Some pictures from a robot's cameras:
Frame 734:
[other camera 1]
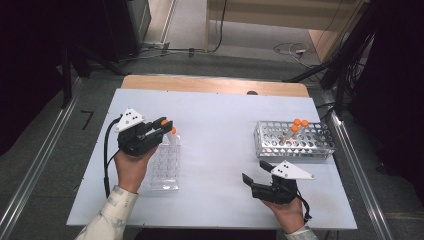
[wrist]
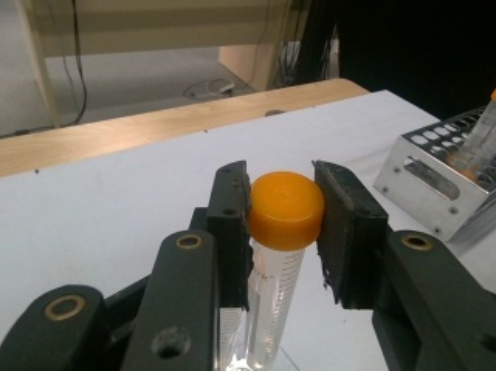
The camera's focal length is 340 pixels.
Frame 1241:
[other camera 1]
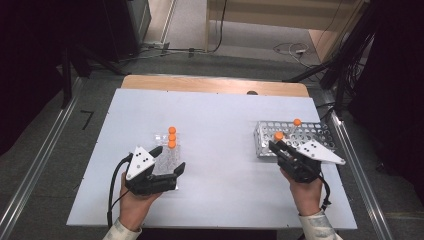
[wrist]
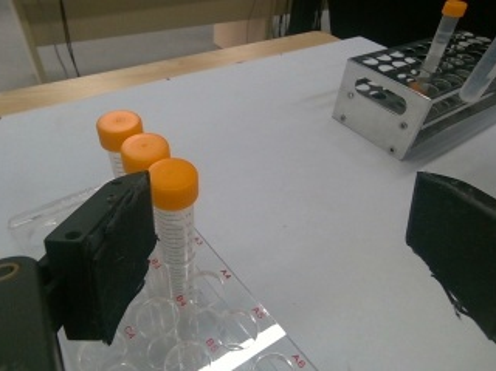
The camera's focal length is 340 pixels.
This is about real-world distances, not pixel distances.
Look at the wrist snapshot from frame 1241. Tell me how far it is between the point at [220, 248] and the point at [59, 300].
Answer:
Straight line: 19.3 centimetres.
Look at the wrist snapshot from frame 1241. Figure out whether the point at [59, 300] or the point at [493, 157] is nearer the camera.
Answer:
The point at [59, 300] is in front.
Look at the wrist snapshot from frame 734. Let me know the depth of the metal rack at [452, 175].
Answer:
That's 32.7 centimetres.
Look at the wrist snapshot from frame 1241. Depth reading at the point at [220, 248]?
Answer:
It's 25.6 centimetres away.
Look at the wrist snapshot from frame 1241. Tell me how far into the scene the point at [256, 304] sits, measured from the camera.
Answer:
Somewhere near 15.3 centimetres.
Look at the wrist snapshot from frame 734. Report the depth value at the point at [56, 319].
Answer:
5.4 centimetres or so.
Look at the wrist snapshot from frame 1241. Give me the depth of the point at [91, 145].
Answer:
33.6 centimetres.
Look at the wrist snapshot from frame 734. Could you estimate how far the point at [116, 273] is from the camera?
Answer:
About 27.0 centimetres.
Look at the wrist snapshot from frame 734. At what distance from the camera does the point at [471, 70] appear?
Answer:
Maybe 101.9 centimetres.
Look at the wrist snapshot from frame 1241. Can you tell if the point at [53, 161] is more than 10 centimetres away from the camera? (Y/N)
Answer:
Y
